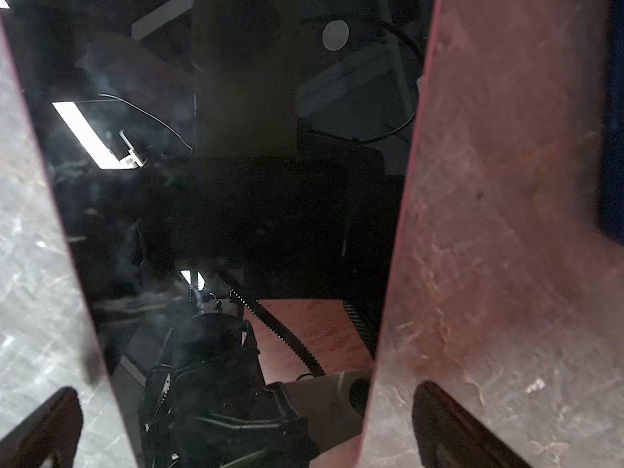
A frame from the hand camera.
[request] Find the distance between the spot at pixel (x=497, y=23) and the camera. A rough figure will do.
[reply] That's 7 cm.
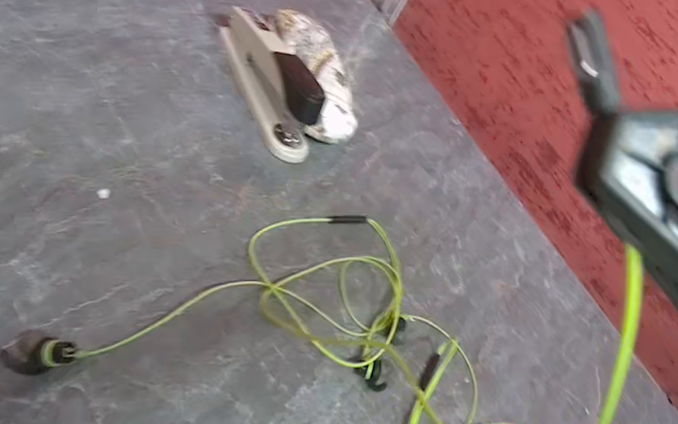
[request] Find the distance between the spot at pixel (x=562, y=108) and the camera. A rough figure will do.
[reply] That's 67 cm.
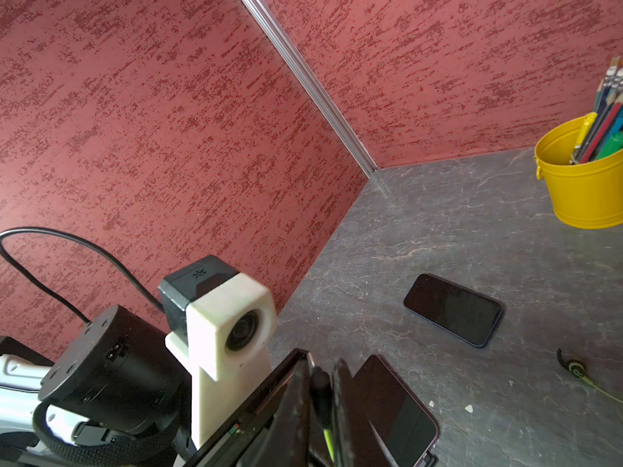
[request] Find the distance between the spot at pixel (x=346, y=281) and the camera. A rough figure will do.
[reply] That's 65 cm.
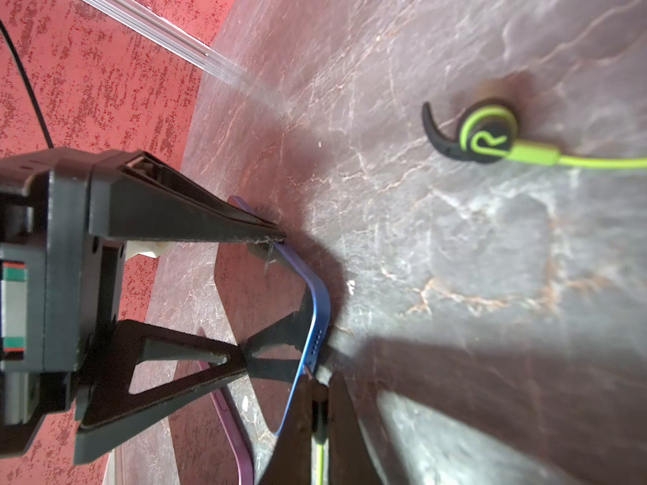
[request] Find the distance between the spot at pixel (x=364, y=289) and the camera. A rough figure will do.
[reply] That's 11 cm.
